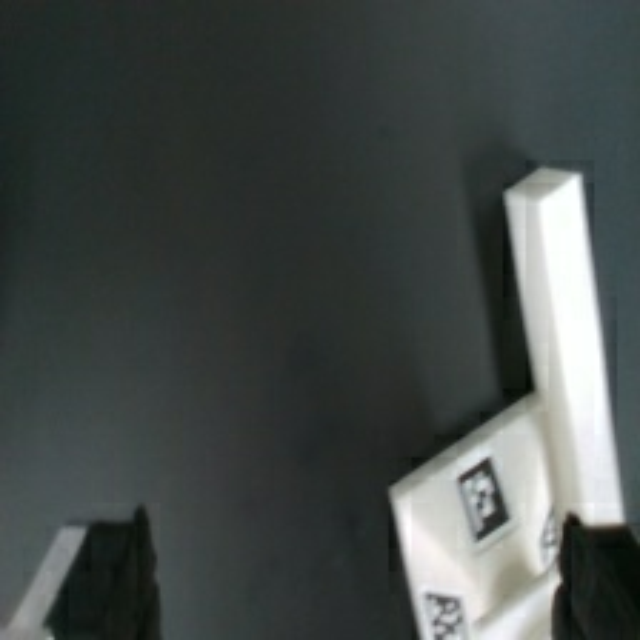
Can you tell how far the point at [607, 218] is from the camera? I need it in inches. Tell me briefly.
Around 9.6 in.

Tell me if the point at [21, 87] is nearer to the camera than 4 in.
nope

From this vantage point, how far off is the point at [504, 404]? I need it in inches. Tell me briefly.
Maybe 9.8 in.

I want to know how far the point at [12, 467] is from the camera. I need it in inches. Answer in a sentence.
Its depth is about 8.6 in.

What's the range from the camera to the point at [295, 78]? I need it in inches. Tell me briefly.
Looks like 8.4 in.

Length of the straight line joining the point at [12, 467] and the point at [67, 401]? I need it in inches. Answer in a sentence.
That's roughly 1.3 in.

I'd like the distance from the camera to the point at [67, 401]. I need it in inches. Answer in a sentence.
Its depth is about 8.6 in.

